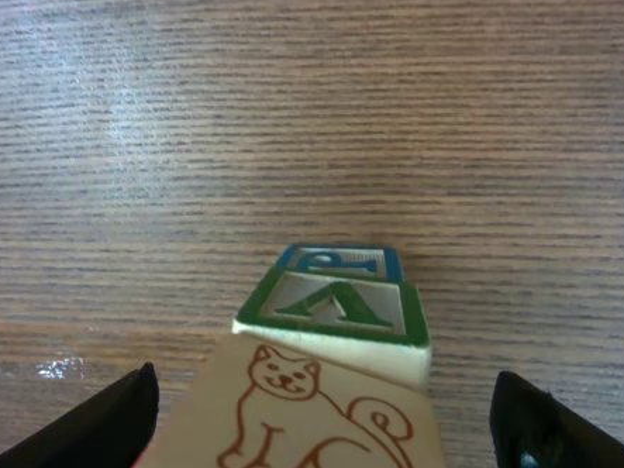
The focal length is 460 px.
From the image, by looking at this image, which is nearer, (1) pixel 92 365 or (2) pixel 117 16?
(2) pixel 117 16

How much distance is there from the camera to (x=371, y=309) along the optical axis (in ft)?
0.28

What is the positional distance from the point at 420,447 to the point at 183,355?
93 mm

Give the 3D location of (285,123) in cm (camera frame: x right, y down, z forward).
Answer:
(-0.7, -2.9, 11.9)

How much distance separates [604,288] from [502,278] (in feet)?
0.09

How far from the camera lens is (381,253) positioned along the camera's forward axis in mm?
119

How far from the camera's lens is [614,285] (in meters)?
0.12

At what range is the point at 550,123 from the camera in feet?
0.36

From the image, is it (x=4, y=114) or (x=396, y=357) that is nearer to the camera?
(x=396, y=357)

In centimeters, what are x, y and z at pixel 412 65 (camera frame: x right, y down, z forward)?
(2.5, -4.2, 11.2)

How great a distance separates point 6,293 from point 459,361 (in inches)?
5.40

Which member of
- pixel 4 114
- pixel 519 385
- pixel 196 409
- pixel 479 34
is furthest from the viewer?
pixel 4 114

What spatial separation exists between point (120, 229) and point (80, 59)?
1.85 inches

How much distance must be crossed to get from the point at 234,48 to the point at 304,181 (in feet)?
0.13

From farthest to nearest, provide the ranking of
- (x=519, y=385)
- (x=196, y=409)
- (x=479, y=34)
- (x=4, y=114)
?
(x=4, y=114), (x=479, y=34), (x=519, y=385), (x=196, y=409)

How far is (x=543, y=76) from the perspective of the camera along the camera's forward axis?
10.8cm

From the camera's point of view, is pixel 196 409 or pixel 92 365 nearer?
pixel 196 409

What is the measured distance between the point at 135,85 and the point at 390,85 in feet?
0.22

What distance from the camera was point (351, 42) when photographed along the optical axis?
0.11 meters

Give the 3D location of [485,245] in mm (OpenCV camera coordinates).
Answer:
(46, 3, 119)

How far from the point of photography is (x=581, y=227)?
0.12m

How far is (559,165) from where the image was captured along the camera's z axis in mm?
112

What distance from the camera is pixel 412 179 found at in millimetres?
118
